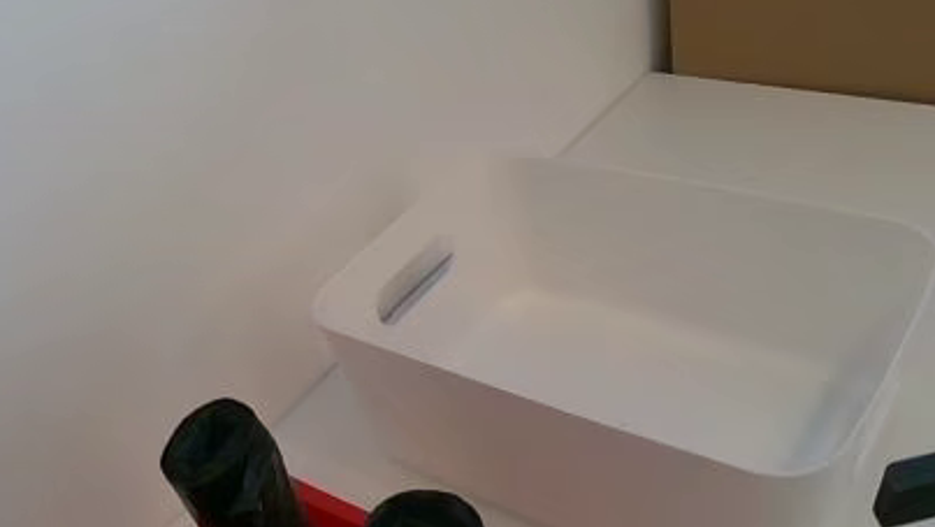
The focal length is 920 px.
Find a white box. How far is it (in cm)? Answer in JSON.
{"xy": [639, 361], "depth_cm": 59.9}
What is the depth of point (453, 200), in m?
0.61
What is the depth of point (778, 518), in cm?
39.3
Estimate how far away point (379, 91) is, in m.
0.63
